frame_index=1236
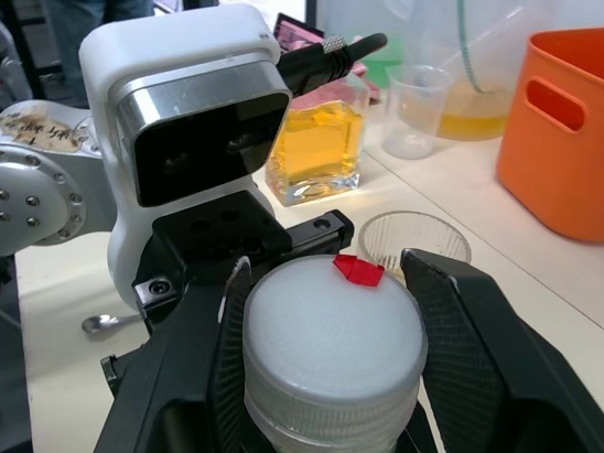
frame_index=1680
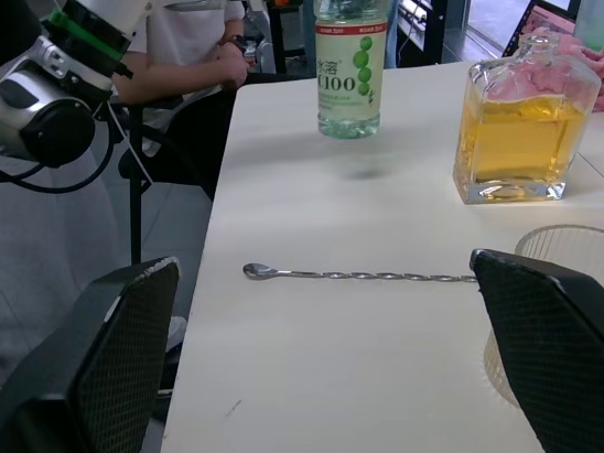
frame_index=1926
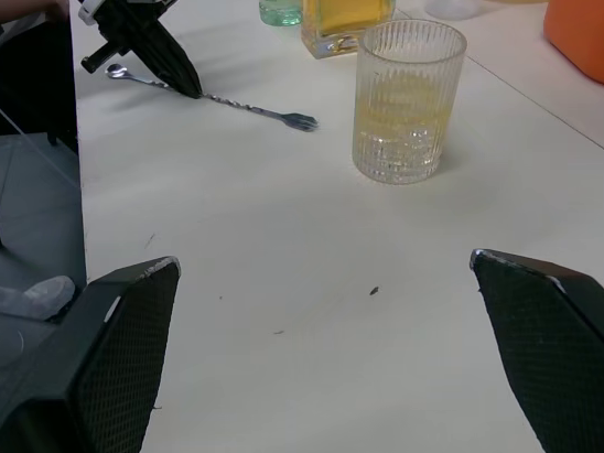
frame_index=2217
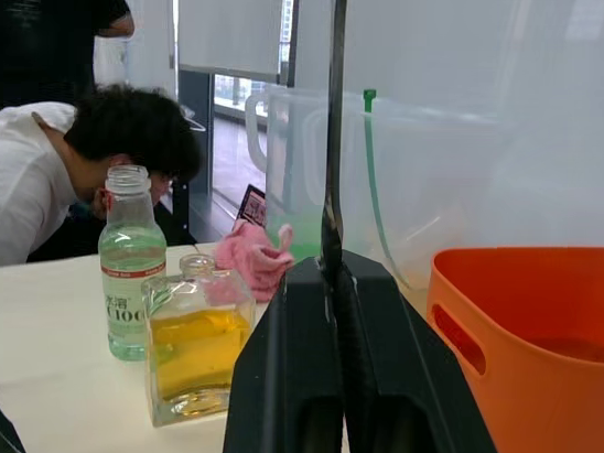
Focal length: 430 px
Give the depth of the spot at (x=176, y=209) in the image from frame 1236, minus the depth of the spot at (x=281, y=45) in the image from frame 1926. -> -35.4 cm
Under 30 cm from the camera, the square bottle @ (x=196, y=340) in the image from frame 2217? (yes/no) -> no
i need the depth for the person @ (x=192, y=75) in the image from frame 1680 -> 99.4 cm
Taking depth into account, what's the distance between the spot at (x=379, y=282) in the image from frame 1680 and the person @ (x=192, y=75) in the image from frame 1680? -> 82.2 cm
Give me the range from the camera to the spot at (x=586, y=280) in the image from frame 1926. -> 7.6 cm
